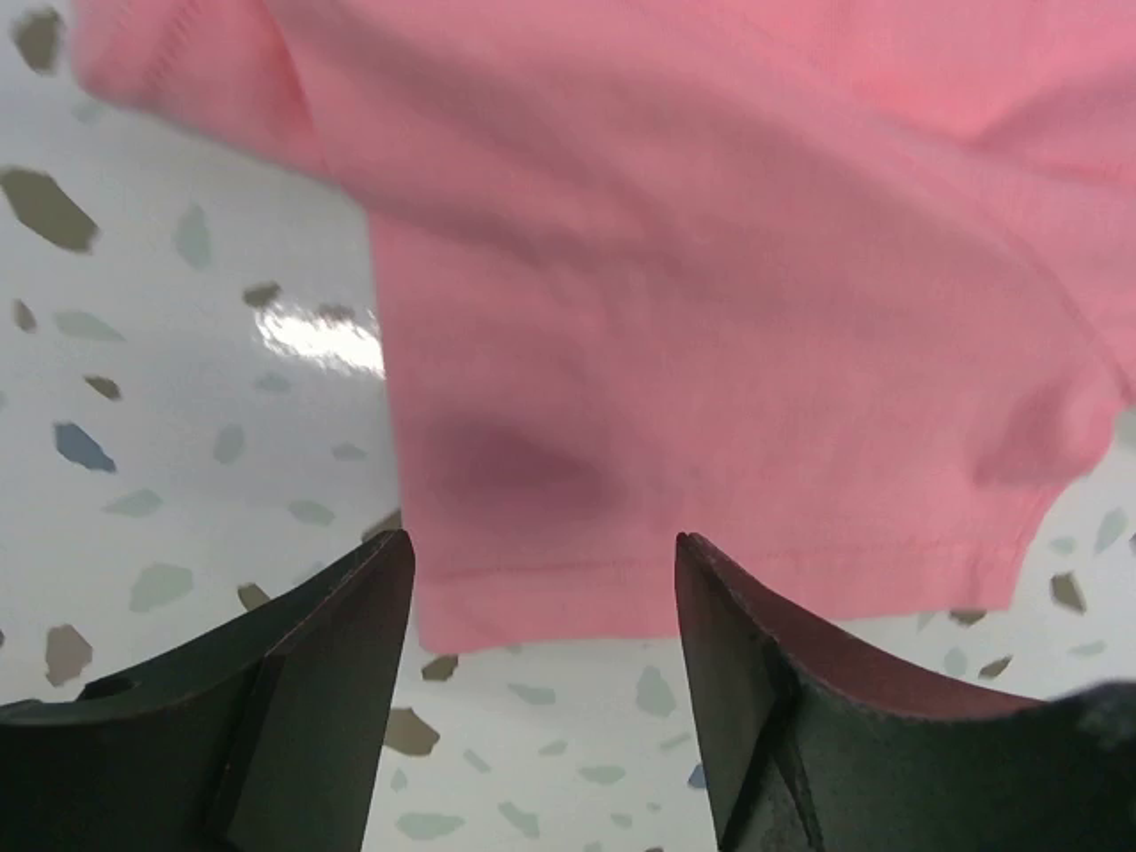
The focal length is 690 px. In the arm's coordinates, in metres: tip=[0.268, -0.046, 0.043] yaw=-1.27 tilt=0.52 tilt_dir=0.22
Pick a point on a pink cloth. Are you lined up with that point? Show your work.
Pink cloth: pixel (764, 276)
Where the gripper would land: (540, 488)
Error right in the image ≈ 0.052 m
Error up in the image ≈ 0.054 m
Image right, in the arm's axes = (cos(yaw), sin(yaw)) = (cos(-1.27), sin(-1.27)) = (0.296, -0.955)
Image up, in the arm's axes = (-sin(yaw), cos(yaw)) = (0.955, 0.296)
Move = error right · image right + error up · image up = 0.052 · (0.296, -0.955) + 0.054 · (0.955, 0.296) = (0.067, -0.034) m
Target = tip + move = (0.268, -0.046) + (0.067, -0.034) = (0.335, -0.080) m
Distance to move = √(0.067² + (-0.034)²) = 0.075 m
Lined up (within 0.02 m)? 0.075 ≥ 0.02, so no
